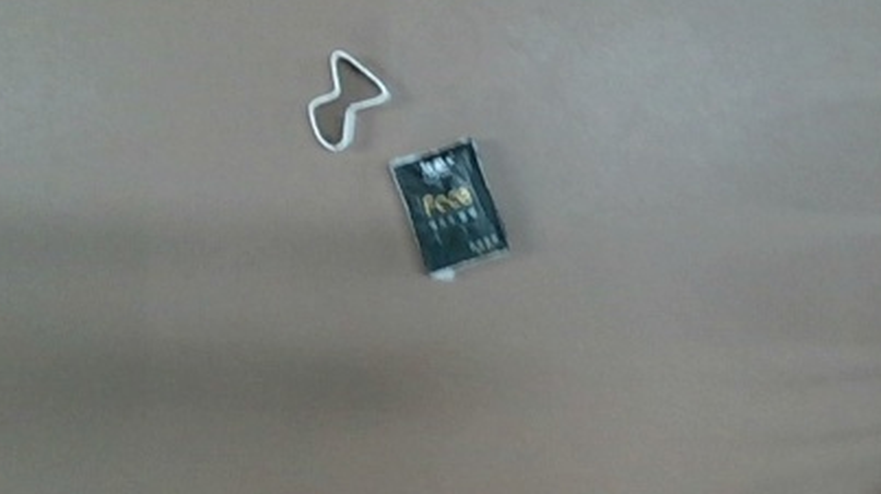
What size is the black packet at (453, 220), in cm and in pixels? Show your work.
Actual size ≈ 7.0 cm
Edge pixels: (430, 154), (469, 263)
Size in pixels = √((469 - 430)² + (263 - 154)²) = 116 px
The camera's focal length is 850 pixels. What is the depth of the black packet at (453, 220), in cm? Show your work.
Distance = focal length × actual size / size in pixels = 850 × 7.0 / 116 = 51.3 cm
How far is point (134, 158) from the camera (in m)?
0.54
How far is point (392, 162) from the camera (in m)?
0.53
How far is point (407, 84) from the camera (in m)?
0.53
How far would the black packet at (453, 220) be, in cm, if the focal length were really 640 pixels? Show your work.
Distance = focal length × actual size / size in pixels = 640 × 7.0 / 116 = 38.6 cm
